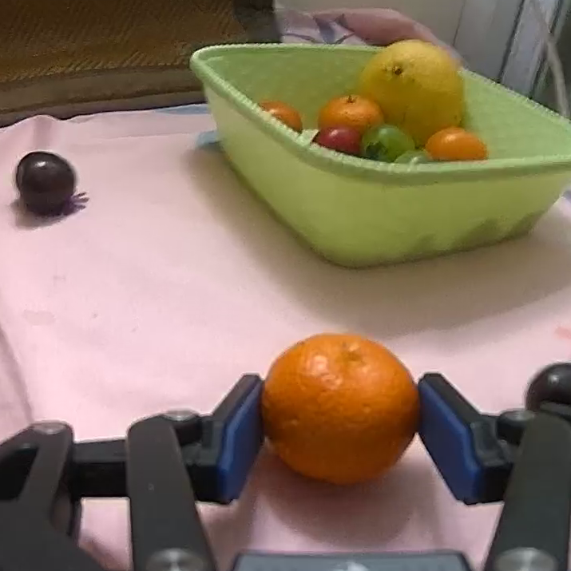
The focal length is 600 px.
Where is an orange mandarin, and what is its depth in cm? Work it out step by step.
Position in the image: (340, 408)
Edge pixels: (262, 409), (418, 409)
Size in pixels = 418 - 262 = 156 px
Actual size ~ 3.7 cm
Depth = focal length * actual size / size in pixels = 600 * 3.7 / 156 = 14.2 cm
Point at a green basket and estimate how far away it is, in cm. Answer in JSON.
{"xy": [416, 212], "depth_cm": 22.0}
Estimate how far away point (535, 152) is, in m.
0.309
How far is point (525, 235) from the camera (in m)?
0.290
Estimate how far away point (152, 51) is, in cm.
39.1
